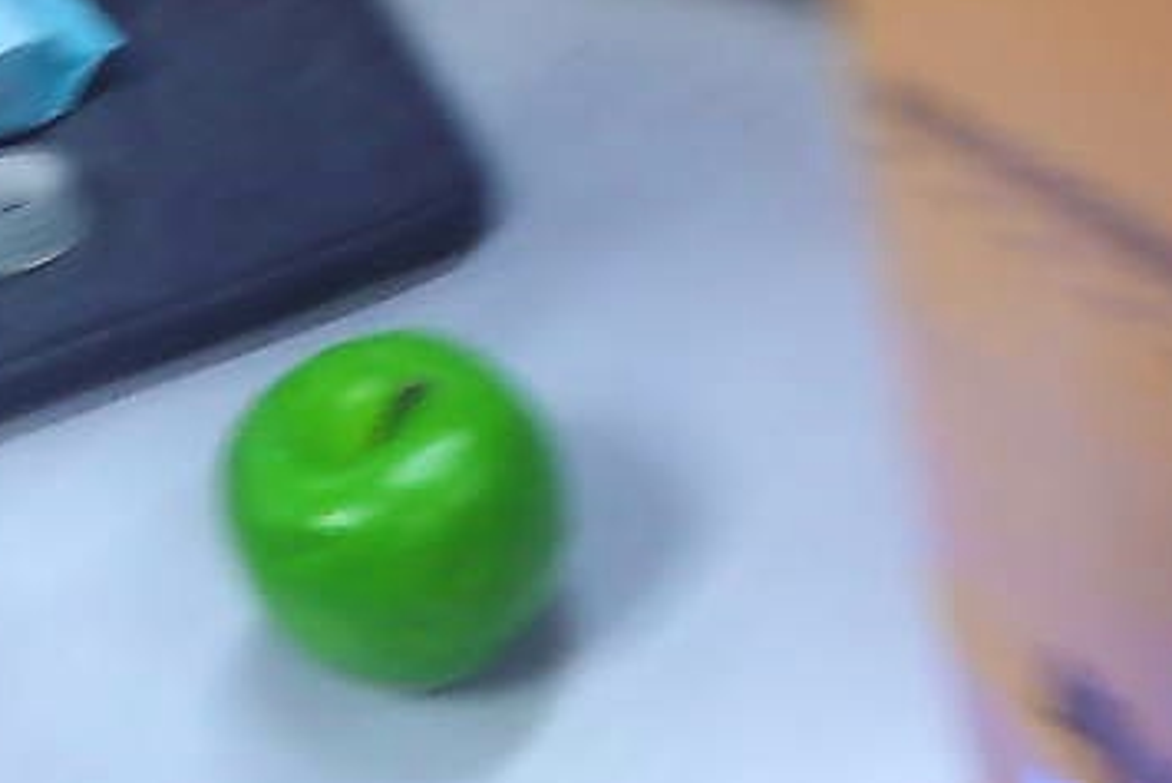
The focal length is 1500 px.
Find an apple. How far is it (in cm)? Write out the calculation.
Location: (397, 507)
Edge pixels: (273, 384), (522, 634)
Apparent span = √((522 - 273)² + (634 - 384)²) = 353 px
Real span ≈ 8.2 cm
Depth = focal length × real span / apparent span = 1500 × 8.2 / 353 = 34.8 cm
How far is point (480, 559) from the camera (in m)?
0.327
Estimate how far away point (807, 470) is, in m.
0.391
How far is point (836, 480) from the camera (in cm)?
38.7
